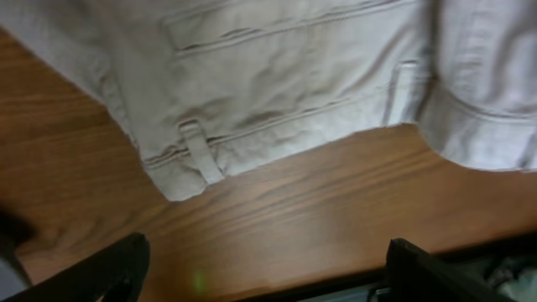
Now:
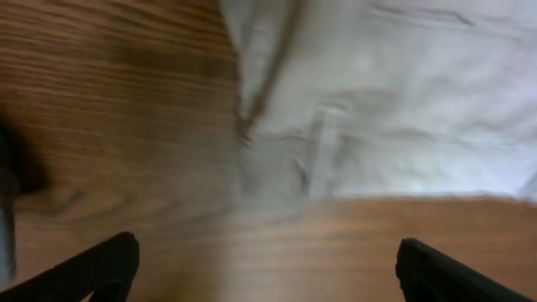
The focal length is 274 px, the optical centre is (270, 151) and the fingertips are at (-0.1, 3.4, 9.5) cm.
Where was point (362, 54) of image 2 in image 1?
[184, 81]
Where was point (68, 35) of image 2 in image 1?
out of view
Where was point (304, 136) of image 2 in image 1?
[181, 148]
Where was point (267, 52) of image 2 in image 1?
[122, 105]
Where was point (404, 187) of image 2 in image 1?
[282, 152]
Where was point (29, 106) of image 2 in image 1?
out of view
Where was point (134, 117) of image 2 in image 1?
[68, 169]
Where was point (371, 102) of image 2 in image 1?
[216, 109]
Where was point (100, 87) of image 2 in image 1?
[32, 158]
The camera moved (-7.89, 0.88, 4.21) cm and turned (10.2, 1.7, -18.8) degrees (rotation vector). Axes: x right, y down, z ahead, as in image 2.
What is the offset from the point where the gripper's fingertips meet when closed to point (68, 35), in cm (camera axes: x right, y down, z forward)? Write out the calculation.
In image 1: out of view, so can't triangulate
Depth by eye ≈ 12.1 cm
Right of the camera ≈ -9.1 cm
Down from the camera ≈ -5.2 cm
Offset = (right, down, depth) − fingertips = (-9.1, -5.2, 12.1) − (-0.1, 3.4, 9.5) = (-9.0, -8.6, 2.6) cm
Is that point where the fingertips would close? no
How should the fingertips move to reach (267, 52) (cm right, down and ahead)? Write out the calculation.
In image 1: (122, 105)
Lens distortion: small
Corrected for the turn = (122, 105) rotated by (-10.2, -1.7, 18.8) degrees = (131, 107)
Shift in x = 131 − 267 = -136 px
Pixels from centre = 131 − 270 = -139 px
Depth = (focal length × move right − pixels from centre × move ahead) ÷ shift = (274 × (-7.89) − (-139) × 4.21) ÷ (-136) = (-2161.86 − (-585.19)) ÷ (-136) = -1576.67 ÷ (-136) = 11.6 cm
Right of the camera = (x − centre x) × depth ÷ focal length = (267 − 270) × 11.6 ÷ 274 = -0.1 cm
Down from the camera = (y − centre y) × depth ÷ focal length = (52 − 151) × 11.6 ÷ 274 = -4.2 cm
Offset = (right, down, depth) − fingertips = (-0.1, -4.2, 11.6) − (-0.1, 3.4, 9.5) = (0.0, -7.6, 2.1) cm
Is that point where the fingertips would close? no
